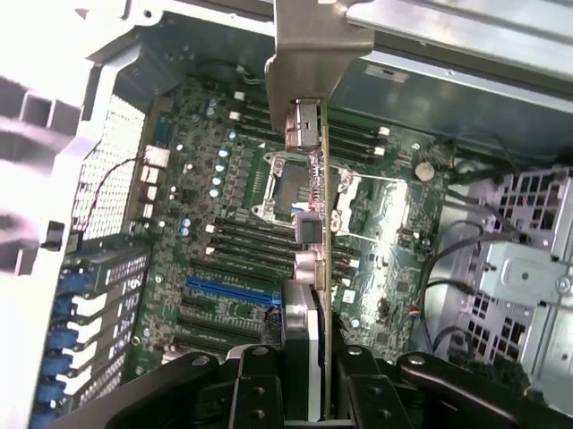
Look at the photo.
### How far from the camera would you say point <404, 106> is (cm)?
30.4 centimetres

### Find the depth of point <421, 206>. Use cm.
36.6 centimetres

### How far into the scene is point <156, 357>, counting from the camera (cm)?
36.9 centimetres

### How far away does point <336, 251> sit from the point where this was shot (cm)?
36.3 centimetres

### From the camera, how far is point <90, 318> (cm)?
26.4 centimetres

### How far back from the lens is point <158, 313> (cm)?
36.8 centimetres

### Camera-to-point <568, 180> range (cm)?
29.2 centimetres

